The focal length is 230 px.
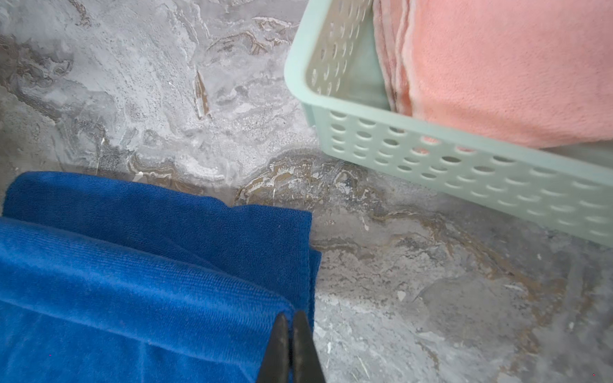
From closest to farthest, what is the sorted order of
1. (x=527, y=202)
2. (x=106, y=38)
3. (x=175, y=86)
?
(x=527, y=202), (x=175, y=86), (x=106, y=38)

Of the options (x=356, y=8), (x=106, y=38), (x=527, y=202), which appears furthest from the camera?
(x=106, y=38)

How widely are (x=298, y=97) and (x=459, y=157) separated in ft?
0.26

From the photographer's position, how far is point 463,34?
0.592 ft

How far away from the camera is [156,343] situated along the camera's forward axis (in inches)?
4.97

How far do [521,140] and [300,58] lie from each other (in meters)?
0.16

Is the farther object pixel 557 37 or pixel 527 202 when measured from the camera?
pixel 557 37

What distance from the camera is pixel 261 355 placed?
0.11 meters

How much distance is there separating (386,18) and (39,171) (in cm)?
34.4

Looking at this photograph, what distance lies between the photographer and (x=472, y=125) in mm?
172

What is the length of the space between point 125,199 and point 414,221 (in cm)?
23.7

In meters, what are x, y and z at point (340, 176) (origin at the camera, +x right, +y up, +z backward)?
(0.025, 0.011, -0.183)

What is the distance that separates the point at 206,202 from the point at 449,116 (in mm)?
194

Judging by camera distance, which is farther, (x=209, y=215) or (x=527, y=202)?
(x=209, y=215)

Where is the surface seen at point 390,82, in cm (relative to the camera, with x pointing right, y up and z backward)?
(6.4, 7.9, -18.7)

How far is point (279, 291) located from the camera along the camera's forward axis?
0.16 meters

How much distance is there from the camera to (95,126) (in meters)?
0.23

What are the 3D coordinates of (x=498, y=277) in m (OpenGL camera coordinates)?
(0.121, -0.051, -0.157)

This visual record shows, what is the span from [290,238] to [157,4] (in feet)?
0.96

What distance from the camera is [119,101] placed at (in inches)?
9.03

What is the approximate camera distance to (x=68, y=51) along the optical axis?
10.14 inches

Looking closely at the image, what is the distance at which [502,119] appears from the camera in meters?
0.17

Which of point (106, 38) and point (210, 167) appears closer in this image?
point (210, 167)
